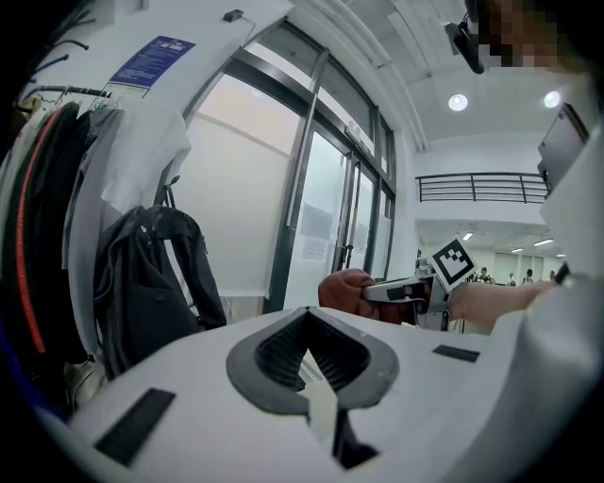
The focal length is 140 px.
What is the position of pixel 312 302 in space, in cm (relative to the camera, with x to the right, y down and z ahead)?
(9.8, 69.7, 147.4)

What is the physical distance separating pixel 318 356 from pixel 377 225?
2.421m

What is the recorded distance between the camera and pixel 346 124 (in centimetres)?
154.6

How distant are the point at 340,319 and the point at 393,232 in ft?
10.879

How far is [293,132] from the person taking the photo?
3.897 ft

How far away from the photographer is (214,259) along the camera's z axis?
87.8cm

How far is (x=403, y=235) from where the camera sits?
104.22 inches

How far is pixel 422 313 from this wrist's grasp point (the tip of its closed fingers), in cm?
19.7

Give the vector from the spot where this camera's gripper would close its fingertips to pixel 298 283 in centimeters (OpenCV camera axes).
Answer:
(-5.7, 37.6, 121.1)

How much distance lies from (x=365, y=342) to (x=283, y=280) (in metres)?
1.174

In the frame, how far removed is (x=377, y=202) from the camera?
217.0 centimetres

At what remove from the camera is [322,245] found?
1478mm

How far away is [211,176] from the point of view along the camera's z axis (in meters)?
0.815

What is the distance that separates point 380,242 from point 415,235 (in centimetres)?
203.9

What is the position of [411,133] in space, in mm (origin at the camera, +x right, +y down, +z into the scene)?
(3081, -3006, 2917)

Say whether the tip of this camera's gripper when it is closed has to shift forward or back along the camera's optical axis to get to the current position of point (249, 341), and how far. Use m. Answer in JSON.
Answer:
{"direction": "back", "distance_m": 0.049}

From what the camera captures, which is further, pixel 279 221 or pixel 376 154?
pixel 376 154

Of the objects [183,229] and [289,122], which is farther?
[289,122]

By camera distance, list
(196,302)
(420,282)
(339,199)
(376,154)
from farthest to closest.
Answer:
(376,154), (339,199), (196,302), (420,282)

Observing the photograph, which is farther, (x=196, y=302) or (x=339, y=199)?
(x=339, y=199)

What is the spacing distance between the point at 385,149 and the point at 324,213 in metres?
2.869

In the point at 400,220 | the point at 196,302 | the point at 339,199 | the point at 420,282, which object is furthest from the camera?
the point at 400,220

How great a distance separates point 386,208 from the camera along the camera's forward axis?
2.755 metres

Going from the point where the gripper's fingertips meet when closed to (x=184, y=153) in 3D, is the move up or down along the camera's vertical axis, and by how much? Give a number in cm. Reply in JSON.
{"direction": "up", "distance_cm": 36.2}

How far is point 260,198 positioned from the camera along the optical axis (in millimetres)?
1050

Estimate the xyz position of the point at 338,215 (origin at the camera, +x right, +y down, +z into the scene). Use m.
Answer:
(0.398, -0.267, 1.607)

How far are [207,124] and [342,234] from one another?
1642 mm
